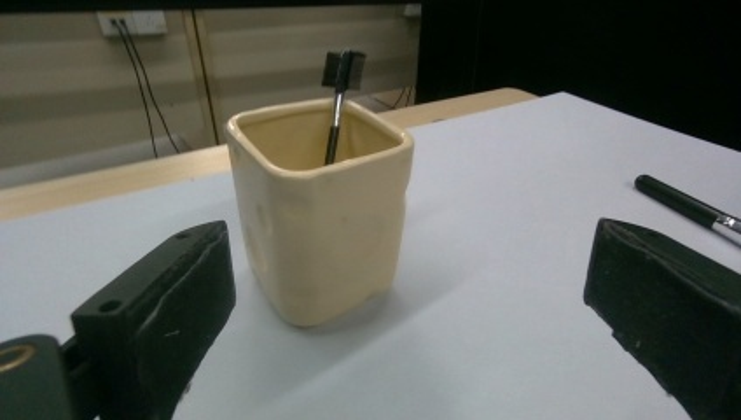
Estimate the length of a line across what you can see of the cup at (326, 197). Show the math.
Actual span ≈ 13.0 cm
Endpoints: (276, 106), (380, 292)
Apparent span = √((380 - 276)² + (292 - 106)²) = 213 px
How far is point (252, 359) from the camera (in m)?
0.210
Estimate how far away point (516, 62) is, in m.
1.290
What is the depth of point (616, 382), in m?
0.211
